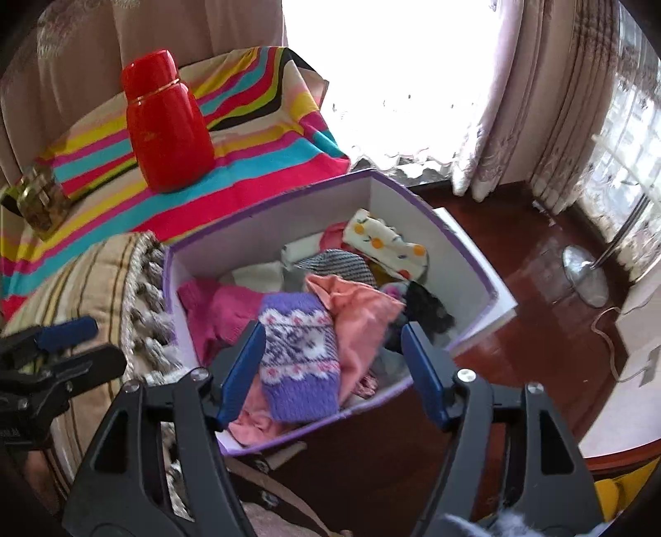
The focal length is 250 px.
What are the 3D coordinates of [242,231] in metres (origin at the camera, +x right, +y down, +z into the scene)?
(-0.116, -0.035, 0.310)

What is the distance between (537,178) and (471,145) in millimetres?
685

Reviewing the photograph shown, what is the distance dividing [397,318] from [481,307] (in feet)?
0.313

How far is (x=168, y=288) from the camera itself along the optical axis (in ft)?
0.759

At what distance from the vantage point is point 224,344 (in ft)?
0.786

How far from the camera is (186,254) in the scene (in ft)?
0.915

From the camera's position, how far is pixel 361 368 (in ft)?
0.758

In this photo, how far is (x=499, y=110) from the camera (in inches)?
27.63

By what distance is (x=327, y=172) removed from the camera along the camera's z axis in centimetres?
35.4

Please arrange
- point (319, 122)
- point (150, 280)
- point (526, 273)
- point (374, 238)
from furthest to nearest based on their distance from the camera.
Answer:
point (526, 273)
point (319, 122)
point (374, 238)
point (150, 280)

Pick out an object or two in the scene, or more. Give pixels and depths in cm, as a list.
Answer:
- magenta glove (223, 305): 25.7 cm
- flowered white sock (384, 243): 32.0 cm
- purple glove (298, 351): 22.3 cm
- box (455, 256): 27.0 cm
- peach cloth (360, 314): 24.2 cm
- bright striped cloth (256, 165): 36.8 cm

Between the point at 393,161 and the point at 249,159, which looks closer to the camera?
the point at 249,159

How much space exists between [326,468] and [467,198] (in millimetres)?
1379

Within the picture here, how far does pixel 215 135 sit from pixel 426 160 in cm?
101.2

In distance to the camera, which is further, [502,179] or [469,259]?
[502,179]

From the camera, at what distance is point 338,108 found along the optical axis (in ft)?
2.645

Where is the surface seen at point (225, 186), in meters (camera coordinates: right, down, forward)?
(-0.158, -0.107, 0.340)

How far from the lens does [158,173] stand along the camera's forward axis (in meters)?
0.308
